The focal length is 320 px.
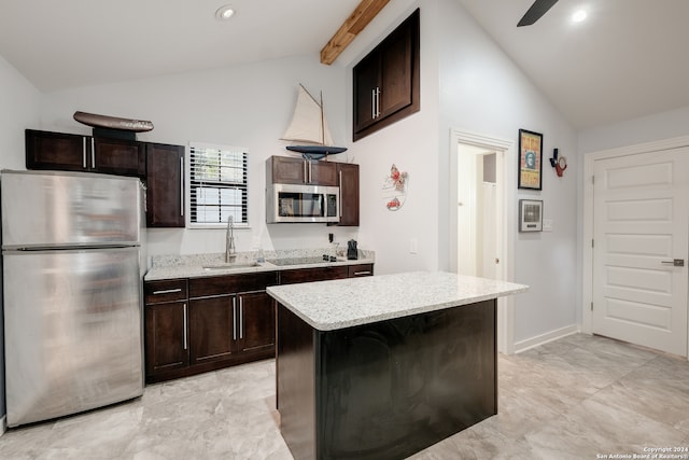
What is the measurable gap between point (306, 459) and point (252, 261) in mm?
2268

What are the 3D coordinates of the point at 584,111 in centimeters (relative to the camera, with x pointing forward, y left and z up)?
(354, -269, 133)

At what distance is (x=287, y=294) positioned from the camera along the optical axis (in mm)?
1841

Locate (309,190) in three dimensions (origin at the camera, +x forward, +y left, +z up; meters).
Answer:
(3.52, 0.39, 0.45)

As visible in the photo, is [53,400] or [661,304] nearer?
[53,400]

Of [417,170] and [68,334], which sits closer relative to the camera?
[68,334]

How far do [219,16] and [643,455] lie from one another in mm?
4024

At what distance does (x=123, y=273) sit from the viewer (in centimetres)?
228

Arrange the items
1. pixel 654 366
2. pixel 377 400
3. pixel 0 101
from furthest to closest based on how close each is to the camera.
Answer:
pixel 654 366 > pixel 0 101 > pixel 377 400

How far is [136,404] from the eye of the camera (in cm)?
236

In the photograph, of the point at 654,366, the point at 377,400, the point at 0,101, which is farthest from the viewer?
the point at 654,366

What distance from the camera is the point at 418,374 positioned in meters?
1.83

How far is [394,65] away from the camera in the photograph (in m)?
3.18

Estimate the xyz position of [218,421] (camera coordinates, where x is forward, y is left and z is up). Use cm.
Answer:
(215, 86, -131)

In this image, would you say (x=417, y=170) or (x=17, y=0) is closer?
(x=17, y=0)

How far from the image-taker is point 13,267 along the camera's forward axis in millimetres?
1990

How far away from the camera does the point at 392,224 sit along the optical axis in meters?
3.31

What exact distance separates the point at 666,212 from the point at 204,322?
4640 mm

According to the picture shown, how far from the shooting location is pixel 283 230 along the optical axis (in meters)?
3.78

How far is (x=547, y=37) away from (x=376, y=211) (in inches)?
89.1

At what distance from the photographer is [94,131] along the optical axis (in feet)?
8.87

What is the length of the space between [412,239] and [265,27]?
240cm

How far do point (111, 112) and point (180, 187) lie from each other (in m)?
0.96
